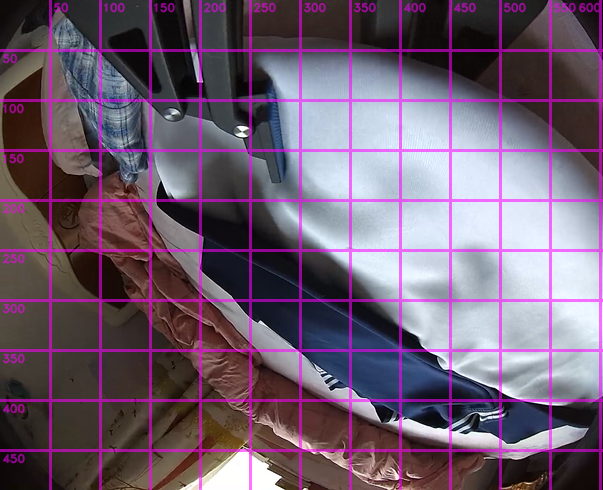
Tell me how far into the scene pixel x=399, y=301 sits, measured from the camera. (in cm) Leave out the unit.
12.6
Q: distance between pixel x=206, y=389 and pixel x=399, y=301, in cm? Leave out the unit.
97.7
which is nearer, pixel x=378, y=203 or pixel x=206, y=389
pixel x=378, y=203
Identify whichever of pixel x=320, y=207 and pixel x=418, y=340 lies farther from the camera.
pixel x=418, y=340
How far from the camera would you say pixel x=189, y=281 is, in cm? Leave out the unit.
54.2
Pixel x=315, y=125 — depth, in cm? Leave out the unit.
8.4
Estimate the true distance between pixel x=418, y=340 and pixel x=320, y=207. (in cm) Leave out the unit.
11.6
